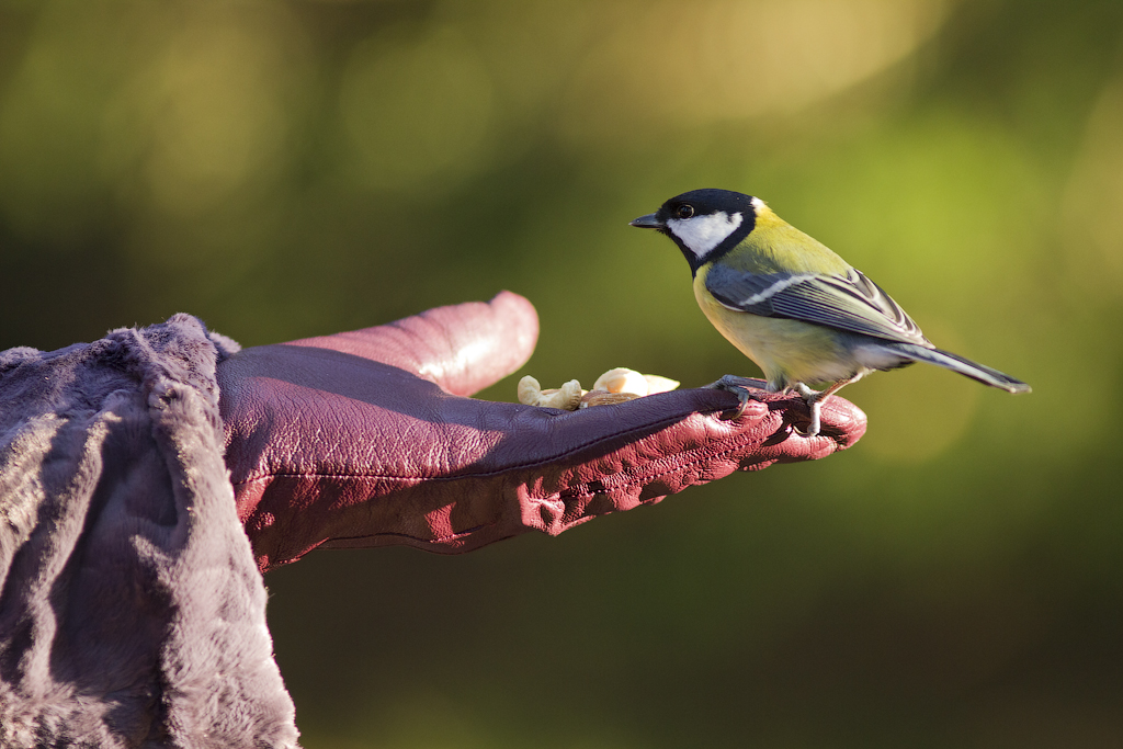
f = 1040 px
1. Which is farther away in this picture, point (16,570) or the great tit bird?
The great tit bird
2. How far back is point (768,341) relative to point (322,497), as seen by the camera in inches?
1.9 inches
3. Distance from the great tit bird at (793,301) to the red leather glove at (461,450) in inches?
4.6 inches
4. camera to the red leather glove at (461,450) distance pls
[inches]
11.7 inches
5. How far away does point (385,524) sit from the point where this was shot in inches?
11.9 inches
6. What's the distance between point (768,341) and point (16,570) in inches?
8.7 inches
